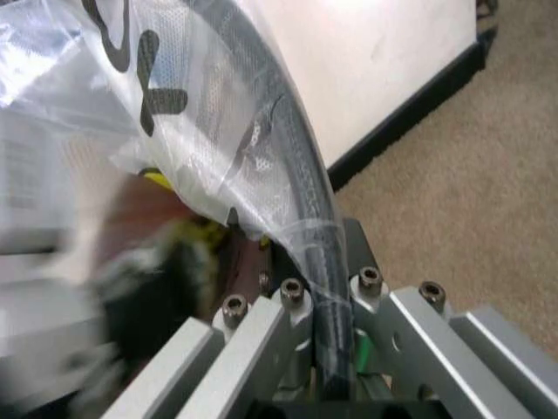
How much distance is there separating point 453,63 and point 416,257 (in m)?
0.290

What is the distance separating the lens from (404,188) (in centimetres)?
50.8

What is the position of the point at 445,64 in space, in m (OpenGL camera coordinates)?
(0.312, 0.204, -0.516)

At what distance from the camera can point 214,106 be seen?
87 millimetres

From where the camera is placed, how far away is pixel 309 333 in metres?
0.088

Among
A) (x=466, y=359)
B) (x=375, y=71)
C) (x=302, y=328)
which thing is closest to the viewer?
(x=466, y=359)

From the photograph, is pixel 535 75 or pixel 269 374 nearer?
pixel 269 374

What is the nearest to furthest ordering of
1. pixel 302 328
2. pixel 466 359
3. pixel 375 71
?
pixel 466 359 < pixel 302 328 < pixel 375 71

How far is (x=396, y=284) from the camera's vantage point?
0.443 metres

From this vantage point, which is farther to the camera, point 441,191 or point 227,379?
point 441,191

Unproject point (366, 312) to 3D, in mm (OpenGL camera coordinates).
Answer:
(27, -23, -86)

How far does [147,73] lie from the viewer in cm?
8.9

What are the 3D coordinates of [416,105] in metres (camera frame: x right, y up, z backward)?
(0.264, 0.152, -0.532)

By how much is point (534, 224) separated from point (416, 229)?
14.8 centimetres

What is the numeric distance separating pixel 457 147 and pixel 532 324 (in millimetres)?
240

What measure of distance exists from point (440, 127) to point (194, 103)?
557 mm

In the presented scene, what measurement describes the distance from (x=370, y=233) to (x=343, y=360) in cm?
44.3

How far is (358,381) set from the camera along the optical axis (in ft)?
0.295

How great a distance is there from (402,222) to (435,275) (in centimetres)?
8.9

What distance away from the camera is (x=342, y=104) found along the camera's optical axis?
1.623 ft

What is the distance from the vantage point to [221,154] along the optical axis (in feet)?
0.291

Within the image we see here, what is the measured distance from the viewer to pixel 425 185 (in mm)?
491

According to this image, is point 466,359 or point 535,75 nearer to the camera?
point 466,359
